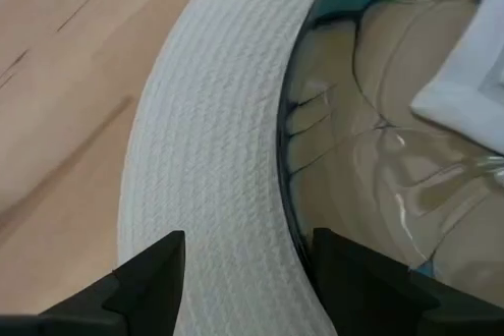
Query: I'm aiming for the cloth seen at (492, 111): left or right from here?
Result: right
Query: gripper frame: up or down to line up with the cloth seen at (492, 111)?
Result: up
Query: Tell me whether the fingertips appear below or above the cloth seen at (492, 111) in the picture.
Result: below
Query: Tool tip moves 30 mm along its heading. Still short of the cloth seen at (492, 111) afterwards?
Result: no
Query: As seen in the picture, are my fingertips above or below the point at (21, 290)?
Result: above
